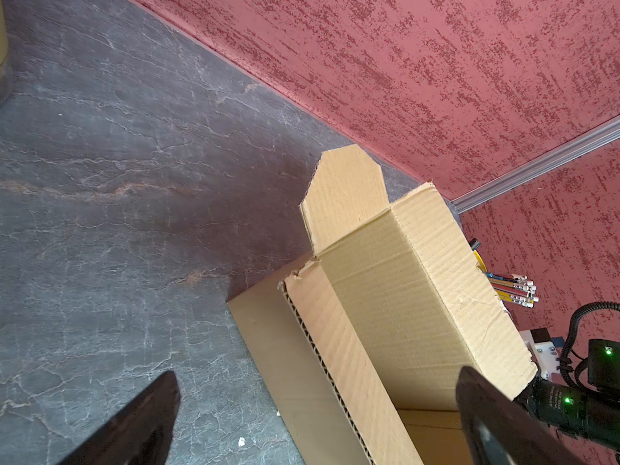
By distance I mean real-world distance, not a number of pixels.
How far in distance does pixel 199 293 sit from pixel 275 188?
186mm

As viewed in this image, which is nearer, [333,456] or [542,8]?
[333,456]

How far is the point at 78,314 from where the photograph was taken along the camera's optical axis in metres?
0.245

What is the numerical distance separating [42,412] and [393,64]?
606 mm

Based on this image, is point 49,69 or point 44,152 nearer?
point 44,152

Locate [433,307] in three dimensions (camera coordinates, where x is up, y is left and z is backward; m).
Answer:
(-0.074, -0.131, -0.295)

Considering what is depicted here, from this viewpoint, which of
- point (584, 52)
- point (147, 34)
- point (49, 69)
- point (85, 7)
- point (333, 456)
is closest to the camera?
point (333, 456)

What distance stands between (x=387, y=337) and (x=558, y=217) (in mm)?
639

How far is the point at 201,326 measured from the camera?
299 mm

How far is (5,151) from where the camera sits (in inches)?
10.00

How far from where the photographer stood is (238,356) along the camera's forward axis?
310mm

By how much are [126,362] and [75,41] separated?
0.341 meters

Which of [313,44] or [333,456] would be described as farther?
[313,44]

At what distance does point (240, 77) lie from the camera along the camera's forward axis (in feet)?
1.551

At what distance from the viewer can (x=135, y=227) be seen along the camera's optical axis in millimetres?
295

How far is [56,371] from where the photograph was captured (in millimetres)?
226

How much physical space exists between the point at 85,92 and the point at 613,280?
96.1 cm

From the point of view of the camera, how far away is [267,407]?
31.0cm

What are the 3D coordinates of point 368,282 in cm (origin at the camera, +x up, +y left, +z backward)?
(-5.6, -7.1, -33.7)

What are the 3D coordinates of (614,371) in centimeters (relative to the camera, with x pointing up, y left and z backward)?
(-17.3, -40.6, -36.5)

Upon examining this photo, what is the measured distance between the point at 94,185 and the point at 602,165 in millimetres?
972

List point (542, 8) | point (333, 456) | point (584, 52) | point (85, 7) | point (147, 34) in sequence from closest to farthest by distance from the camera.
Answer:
point (333, 456) → point (85, 7) → point (147, 34) → point (542, 8) → point (584, 52)

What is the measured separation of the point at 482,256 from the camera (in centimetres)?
80.5
